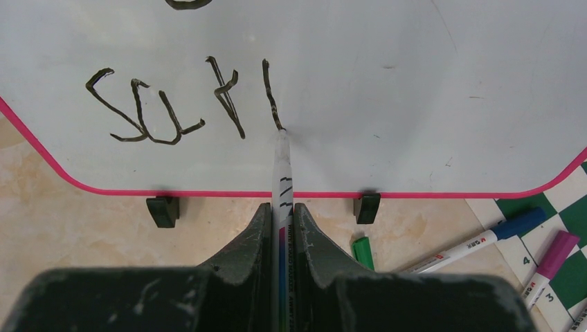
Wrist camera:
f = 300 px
Operator: The green cap at column 361, row 252 and the white marker at column 282, row 173: distance?
Robot: Around 0.13 meters
Operator: As seen in the photo, which lies farther from the camera: the board at column 387, row 104 or the green cap at column 361, row 252?
Robot: The green cap
Operator: Estimate the distance between the camera and the spot at column 399, row 189.
Robot: Around 0.22 meters
Operator: Give me the direct distance from the board at column 387, row 104 to the spot at column 471, row 119.
Robot: Around 0.05 meters
Operator: how about the white marker at column 282, row 173, is it farther than 0.08 meters from the camera
Robot: Yes
Operator: The spot at column 471, row 119 vs the spot at column 518, row 14, which is nearer the lens?
Robot: The spot at column 518, row 14
